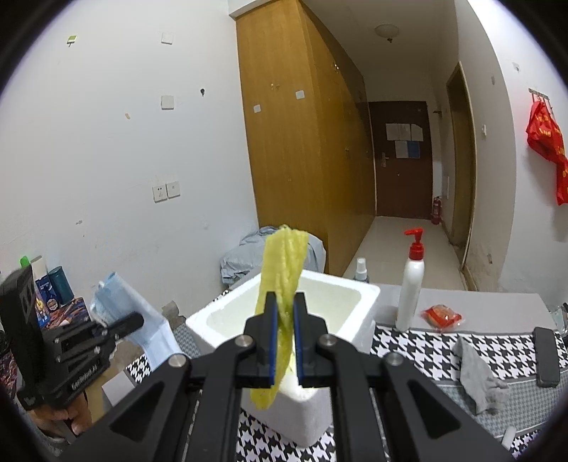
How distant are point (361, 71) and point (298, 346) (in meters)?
4.067

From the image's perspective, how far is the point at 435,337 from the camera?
12.51 inches

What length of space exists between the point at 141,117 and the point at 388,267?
2.362 metres

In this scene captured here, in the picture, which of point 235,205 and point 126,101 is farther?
point 235,205

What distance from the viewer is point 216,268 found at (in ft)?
4.731

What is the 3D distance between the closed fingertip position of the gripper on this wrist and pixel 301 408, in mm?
95

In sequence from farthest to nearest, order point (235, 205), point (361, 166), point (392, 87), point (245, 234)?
point (392, 87) > point (361, 166) > point (245, 234) > point (235, 205)

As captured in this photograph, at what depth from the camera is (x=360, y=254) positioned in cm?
237.4

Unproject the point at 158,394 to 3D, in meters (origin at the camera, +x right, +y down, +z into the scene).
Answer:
(-0.041, 0.050, 0.049)

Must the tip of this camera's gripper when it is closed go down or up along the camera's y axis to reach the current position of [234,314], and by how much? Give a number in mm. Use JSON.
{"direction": "down", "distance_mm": 60}

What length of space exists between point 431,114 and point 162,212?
3.914 metres

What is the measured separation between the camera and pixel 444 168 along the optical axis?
97.82 inches

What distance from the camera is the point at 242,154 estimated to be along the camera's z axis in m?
1.548

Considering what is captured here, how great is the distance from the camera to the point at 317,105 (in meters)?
1.245

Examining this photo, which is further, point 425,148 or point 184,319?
point 425,148

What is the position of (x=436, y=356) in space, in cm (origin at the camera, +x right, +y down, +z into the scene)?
(27.1, 20.3, 27.7)

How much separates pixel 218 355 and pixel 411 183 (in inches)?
154.84

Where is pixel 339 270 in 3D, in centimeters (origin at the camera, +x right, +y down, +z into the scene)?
(49.9, 25.8, 190.5)

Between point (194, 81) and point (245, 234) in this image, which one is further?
point (245, 234)

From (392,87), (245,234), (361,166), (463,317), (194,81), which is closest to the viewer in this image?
(463,317)

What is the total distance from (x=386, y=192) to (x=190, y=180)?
330.5 centimetres

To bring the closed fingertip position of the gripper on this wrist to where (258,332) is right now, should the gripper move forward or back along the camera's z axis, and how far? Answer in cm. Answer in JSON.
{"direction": "back", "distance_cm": 4.6}

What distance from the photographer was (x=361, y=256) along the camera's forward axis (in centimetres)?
233.1

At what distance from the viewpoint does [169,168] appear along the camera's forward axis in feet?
3.444

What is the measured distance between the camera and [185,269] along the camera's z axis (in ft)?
3.991

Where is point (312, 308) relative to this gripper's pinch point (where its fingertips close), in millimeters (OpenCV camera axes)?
(40, 62, 183)

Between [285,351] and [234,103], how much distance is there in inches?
67.74
